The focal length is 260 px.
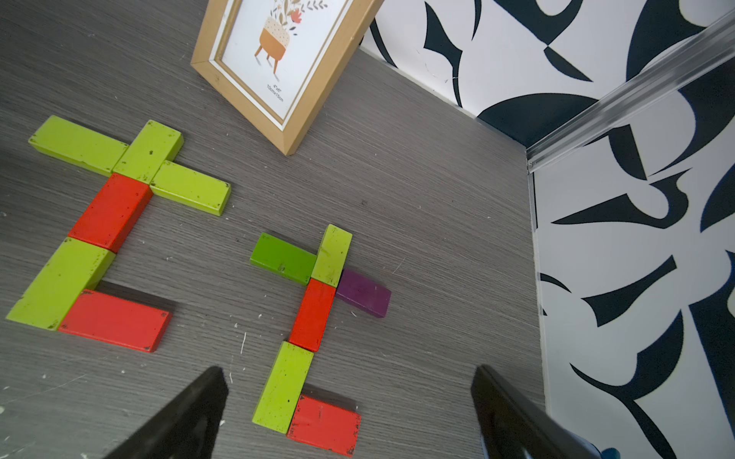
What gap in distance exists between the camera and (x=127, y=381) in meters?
0.20

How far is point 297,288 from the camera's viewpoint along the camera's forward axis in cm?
25.8

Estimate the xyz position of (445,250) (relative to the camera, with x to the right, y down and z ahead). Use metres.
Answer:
(0.123, 0.024, 0.344)

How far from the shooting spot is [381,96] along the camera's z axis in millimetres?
402

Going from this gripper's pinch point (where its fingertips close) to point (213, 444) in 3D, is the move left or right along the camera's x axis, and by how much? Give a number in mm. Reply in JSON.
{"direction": "left", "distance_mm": 47}

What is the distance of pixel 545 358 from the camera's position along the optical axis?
39.5 centimetres

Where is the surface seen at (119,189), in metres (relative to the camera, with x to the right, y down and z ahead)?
(-0.201, -0.034, 0.220)

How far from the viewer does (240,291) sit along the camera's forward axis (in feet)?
0.79

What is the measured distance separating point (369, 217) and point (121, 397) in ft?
0.87

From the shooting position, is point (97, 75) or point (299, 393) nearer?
point (299, 393)

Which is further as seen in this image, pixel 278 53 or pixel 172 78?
pixel 172 78

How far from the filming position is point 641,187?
14.37 inches

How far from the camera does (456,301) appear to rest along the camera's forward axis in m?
0.32

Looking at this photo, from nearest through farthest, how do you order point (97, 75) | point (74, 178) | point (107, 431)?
1. point (107, 431)
2. point (74, 178)
3. point (97, 75)

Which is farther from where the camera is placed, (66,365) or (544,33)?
(544,33)

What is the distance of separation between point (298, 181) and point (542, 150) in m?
0.48

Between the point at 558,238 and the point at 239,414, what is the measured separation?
1.697ft

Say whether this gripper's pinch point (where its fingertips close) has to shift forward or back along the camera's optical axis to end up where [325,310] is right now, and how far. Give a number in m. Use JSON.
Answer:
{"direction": "forward", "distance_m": 0.154}

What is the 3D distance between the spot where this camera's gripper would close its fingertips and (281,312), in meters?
0.17

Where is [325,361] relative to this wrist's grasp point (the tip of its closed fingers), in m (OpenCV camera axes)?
(-0.028, 0.065, 0.150)

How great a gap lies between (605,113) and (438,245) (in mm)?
366

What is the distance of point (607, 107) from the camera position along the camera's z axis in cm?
41.4

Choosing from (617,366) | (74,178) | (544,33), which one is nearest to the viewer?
(74,178)

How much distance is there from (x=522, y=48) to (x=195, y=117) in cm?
47.1

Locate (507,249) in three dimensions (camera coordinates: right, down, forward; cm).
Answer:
(23.4, 2.5, 39.1)

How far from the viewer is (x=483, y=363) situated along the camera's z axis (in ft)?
1.01

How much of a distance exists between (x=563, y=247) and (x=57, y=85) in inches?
26.89
